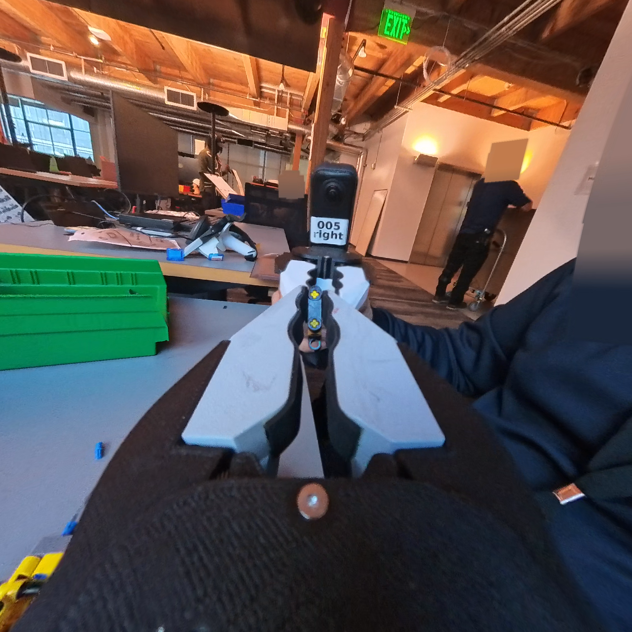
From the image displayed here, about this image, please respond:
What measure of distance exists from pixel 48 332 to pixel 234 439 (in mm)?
404

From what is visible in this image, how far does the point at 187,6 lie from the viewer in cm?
281.0

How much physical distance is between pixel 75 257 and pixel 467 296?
14.264 feet

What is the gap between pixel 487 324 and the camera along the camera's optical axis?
14.95 inches

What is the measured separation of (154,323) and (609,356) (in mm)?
496

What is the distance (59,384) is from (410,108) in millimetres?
6099

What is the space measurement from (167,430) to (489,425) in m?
0.300

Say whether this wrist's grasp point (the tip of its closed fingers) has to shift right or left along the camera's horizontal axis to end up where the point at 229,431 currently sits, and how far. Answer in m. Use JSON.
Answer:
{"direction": "left", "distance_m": 0.021}

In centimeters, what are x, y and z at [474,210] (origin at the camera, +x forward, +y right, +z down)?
(311.7, 186.3, -123.6)

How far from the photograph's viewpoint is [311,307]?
14.5 cm

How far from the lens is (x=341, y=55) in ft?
11.430

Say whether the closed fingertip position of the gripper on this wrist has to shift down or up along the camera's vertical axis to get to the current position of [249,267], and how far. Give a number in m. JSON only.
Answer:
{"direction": "up", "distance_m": 0.107}

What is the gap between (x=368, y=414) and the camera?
0.230ft

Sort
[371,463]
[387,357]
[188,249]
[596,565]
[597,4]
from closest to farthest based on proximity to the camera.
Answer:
[371,463]
[387,357]
[596,565]
[188,249]
[597,4]

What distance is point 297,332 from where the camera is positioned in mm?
110

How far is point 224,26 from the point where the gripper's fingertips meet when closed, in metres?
4.339

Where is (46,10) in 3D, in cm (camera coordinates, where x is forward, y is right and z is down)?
(418.9, -425.1, -483.4)

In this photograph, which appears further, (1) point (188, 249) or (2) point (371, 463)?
(1) point (188, 249)

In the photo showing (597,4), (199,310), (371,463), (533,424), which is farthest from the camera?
(597,4)

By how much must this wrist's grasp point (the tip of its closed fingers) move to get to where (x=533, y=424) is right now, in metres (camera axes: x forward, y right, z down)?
(0.089, 0.198, 0.114)

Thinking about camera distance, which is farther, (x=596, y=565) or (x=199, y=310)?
(x=199, y=310)

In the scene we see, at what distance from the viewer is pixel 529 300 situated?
33.4 cm

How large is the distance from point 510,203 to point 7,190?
509.6 cm

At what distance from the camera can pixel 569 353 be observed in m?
0.244

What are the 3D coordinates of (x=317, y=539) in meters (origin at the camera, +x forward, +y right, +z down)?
(0.045, 0.000, 0.038)

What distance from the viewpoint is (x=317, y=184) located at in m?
0.250

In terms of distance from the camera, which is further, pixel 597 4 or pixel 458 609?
pixel 597 4
